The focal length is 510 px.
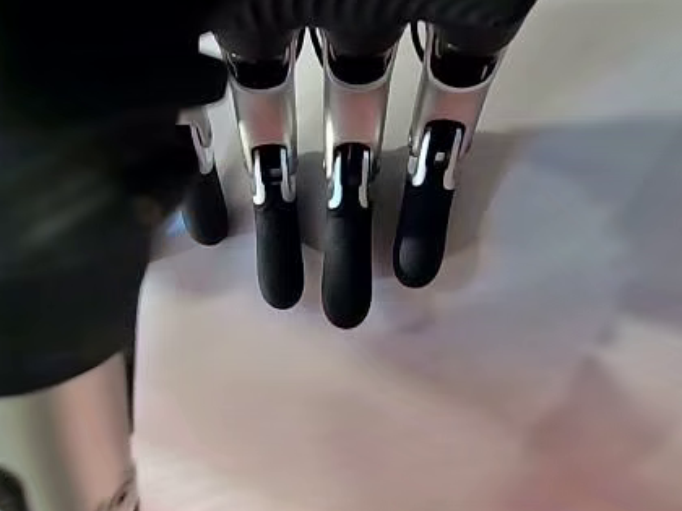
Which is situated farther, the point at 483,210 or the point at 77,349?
the point at 483,210

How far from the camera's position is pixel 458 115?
141 mm

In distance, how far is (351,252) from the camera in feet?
0.508

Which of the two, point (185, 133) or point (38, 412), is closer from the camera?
point (38, 412)

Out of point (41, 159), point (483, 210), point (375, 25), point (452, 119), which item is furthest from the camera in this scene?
point (483, 210)

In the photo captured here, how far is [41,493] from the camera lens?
6.6 centimetres

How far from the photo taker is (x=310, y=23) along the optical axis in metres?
0.089

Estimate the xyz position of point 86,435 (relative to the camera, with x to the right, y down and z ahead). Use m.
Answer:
(-0.035, 0.025, 0.066)

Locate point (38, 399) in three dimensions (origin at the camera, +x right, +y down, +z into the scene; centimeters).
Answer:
(-3.7, 1.8, 5.9)

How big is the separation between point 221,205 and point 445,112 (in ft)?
0.257

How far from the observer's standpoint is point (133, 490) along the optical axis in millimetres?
82

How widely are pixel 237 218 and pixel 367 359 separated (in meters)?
0.066

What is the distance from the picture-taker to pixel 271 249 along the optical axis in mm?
154

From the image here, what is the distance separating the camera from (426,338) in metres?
0.171

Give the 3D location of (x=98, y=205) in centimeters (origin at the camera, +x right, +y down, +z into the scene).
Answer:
(-2.6, -0.5, 5.3)

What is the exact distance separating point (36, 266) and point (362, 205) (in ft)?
0.373

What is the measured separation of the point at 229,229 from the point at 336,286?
0.048m

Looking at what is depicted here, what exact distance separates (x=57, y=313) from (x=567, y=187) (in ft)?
0.496

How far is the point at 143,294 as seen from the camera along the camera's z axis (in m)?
0.184

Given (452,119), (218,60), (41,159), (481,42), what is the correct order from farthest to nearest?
(452,119), (481,42), (218,60), (41,159)

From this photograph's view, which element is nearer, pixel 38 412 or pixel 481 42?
pixel 38 412

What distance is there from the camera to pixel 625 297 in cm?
16.4

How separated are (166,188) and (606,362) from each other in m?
0.151
